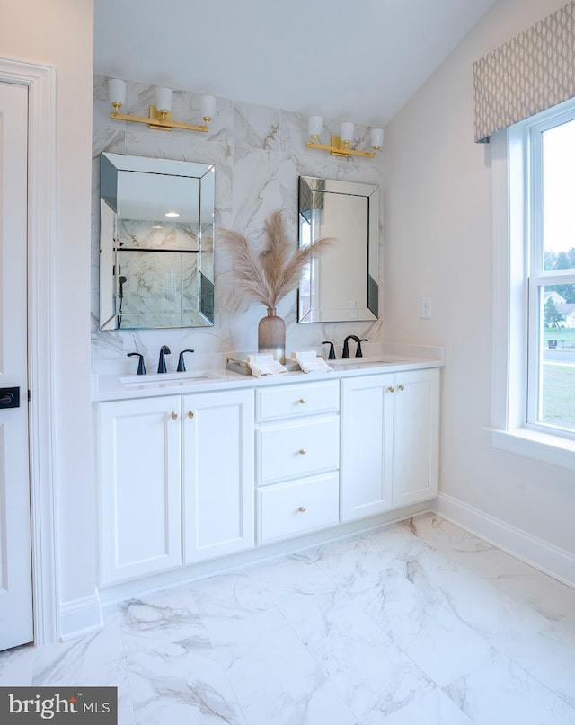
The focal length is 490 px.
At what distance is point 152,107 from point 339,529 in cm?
229

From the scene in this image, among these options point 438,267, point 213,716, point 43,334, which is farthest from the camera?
point 438,267

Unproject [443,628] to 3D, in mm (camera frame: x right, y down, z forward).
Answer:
(573, 977, 1783)

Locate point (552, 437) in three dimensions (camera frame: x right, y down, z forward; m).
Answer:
(1.20, 0.34, 2.20)

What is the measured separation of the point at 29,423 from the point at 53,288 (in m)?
0.47

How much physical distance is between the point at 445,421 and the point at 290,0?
221cm

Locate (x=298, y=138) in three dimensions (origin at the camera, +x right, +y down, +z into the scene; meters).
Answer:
(0.06, -1.28, 2.77)

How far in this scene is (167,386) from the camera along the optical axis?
1937mm

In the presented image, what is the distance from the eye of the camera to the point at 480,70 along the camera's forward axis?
7.51ft

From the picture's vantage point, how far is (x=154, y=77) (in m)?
2.34

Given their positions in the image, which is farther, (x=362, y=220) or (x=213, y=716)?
(x=362, y=220)

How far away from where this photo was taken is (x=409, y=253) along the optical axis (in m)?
2.90

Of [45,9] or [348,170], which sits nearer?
[45,9]

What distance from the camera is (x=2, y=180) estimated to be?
1578 millimetres

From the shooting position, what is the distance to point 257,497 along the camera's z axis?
7.14 ft

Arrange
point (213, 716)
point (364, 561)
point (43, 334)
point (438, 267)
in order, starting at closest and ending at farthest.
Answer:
1. point (213, 716)
2. point (43, 334)
3. point (364, 561)
4. point (438, 267)

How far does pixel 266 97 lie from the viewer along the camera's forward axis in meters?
2.60

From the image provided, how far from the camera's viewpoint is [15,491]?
5.43 ft

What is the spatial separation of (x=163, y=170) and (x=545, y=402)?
2.16 metres

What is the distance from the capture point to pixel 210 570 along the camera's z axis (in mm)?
2160

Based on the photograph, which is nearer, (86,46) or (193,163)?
(86,46)

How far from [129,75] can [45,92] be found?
0.85m

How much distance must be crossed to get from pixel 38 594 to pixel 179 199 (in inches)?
71.3
